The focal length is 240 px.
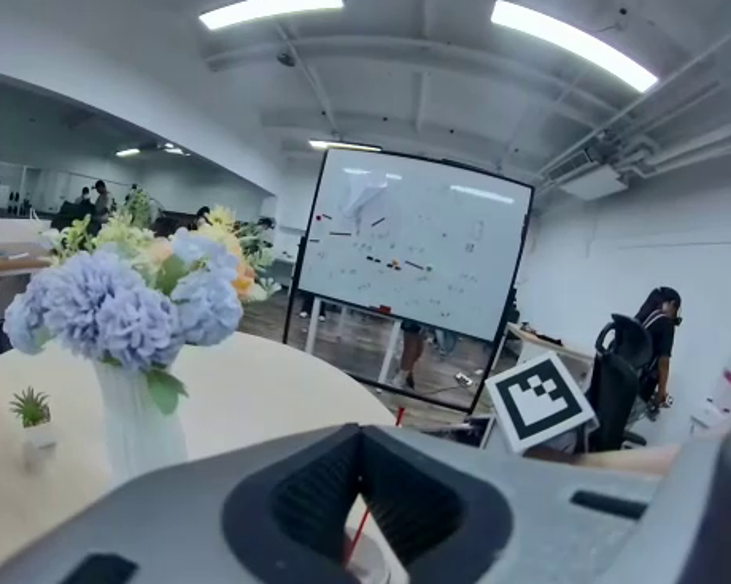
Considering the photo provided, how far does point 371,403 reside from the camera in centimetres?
59.3

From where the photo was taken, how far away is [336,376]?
0.699 meters

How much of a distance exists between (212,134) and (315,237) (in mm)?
2975

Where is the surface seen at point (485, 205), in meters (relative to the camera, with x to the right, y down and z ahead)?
(0.620, -0.454, 1.140)

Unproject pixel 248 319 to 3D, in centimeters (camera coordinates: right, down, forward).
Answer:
(-150.4, 34.9, 288.1)

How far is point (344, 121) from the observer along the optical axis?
11.471 ft

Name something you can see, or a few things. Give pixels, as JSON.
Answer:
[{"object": "cup", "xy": [369, 578]}, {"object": "stick", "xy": [359, 521]}]

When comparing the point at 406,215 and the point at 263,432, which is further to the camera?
the point at 406,215

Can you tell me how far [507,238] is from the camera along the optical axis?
1.127 m

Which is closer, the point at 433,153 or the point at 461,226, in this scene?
the point at 461,226

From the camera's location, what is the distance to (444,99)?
2.553 meters

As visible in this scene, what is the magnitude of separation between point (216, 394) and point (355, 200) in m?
1.135

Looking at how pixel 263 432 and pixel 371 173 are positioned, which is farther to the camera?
pixel 371 173

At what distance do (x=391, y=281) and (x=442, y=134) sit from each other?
10.995ft

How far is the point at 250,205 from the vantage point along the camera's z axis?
4.010 metres

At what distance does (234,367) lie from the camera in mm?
595

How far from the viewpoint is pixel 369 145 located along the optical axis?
11.669ft

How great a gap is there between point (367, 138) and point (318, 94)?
1128mm
